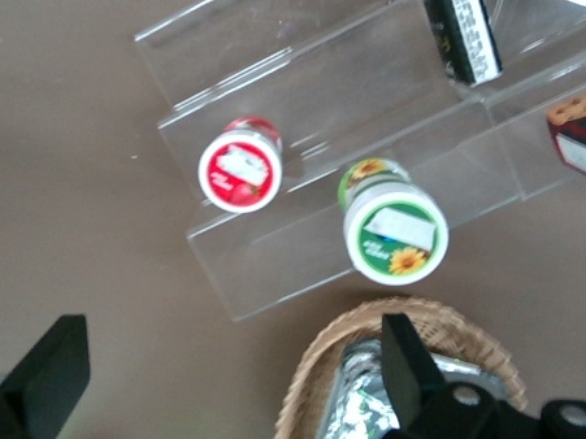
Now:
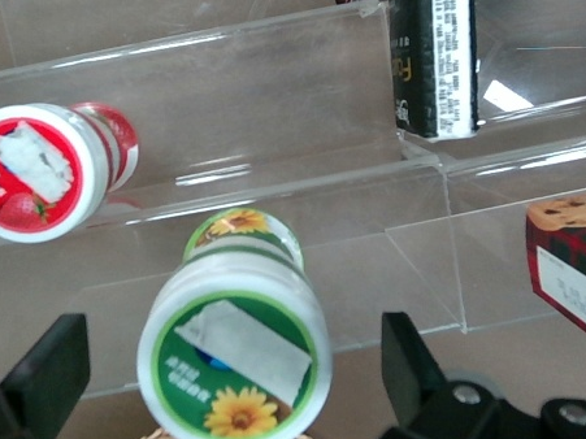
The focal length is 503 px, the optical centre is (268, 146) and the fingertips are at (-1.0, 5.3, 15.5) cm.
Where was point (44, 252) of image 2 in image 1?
[255, 215]
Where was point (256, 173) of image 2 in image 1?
[361, 134]
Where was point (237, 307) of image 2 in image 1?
[392, 209]
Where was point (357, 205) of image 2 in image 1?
[435, 137]
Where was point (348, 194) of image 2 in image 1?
[428, 132]
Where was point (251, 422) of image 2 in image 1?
[412, 264]
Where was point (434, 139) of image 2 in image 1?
[474, 84]
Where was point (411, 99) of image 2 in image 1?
[453, 62]
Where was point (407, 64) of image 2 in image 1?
[445, 40]
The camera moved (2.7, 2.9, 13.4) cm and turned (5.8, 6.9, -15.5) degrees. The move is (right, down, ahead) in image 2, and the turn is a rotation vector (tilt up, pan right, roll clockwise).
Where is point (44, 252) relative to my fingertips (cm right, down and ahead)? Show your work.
Match in image 1: (255, 215)
Lens distortion: small
Without the rotation = (255, 215) rotated by (-5.8, -6.9, 15.5) degrees = (168, 254)
Shift in x = 168 - 44 = 124 px
Pixels from centre = 168 - 268 = -100 px
Depth = (focal length × move right - pixels from centre × move ahead) / shift = (503 × 2.7 - (-100) × 13.4) / 124 = (1358.1 - (-1340)) / 124 = 2698.1 / 124 = 21.8 cm
Right of the camera = (x - centre x) × depth / focal length = (44 - 268) × 21.8 / 503 = -9.7 cm
Down from the camera = (y - centre y) × depth / focal length = (252 - 146) × 21.8 / 503 = 4.6 cm
From the fingertips = (right, down, depth) - fingertips = (-9.7, 4.6, 21.8) - (-1.0, 5.3, 15.5) = (-8.7, -0.7, 6.3) cm
Is that point where the fingertips would close? no
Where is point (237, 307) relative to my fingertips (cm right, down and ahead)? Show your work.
Match in image 1: (392, 209)
Lens distortion: small
Without the rotation = (392, 209) rotated by (-5.8, -6.9, 15.5) degrees = (304, 282)
Shift in x = 304 - 237 = 67 px
Pixels from centre = 304 - 268 = 36 px
Depth = (focal length × move right - pixels from centre × move ahead) / shift = (503 × 2.7 - 36 × 13.4) / 67 = (1358.1 - 482.4) / 67 = 875.7 / 67 = 13.1 cm
Right of the camera = (x - centre x) × depth / focal length = (237 - 268) × 13.1 / 503 = -0.8 cm
Down from the camera = (y - centre y) × depth / focal length = (307 - 146) × 13.1 / 503 = 4.2 cm
From the fingertips = (right, down, depth) - fingertips = (-0.8, 4.2, 13.1) - (-1.0, 5.3, 15.5) = (0.2, -1.1, -2.4) cm
Is that point where the fingertips would close? maybe
